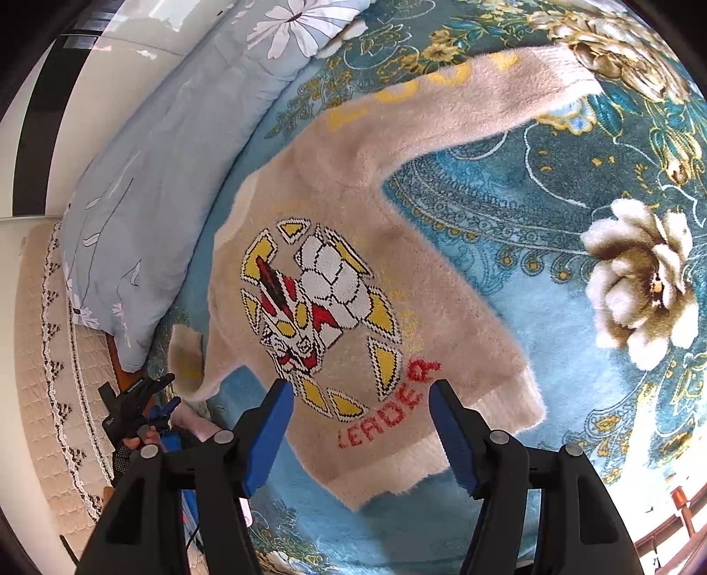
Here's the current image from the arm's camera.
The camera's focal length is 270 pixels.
- Looking at this photo, what's the depth of the spot at pixel 287,195? Roughly is fine. Use a full sentence.
- The spot at pixel 287,195 lies at roughly 306mm from the camera.
- Looking at this photo, is the spot at pixel 249,455 or the spot at pixel 371,515 farther from where the picture was taken? Use a full sentence.
- For the spot at pixel 249,455 versus the spot at pixel 371,515, the deeper object is the spot at pixel 371,515.
- Depth to the spot at pixel 563,299, please. Roughly is fine. Use a full sentence.
- The camera is separated from the spot at pixel 563,299 by 187mm.
